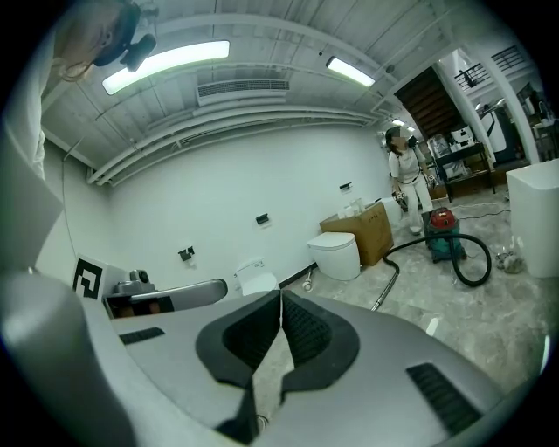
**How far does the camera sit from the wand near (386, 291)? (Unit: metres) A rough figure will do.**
0.9m

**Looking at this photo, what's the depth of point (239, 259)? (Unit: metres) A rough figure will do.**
1.7m

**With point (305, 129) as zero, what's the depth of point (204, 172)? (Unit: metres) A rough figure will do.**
-0.7m

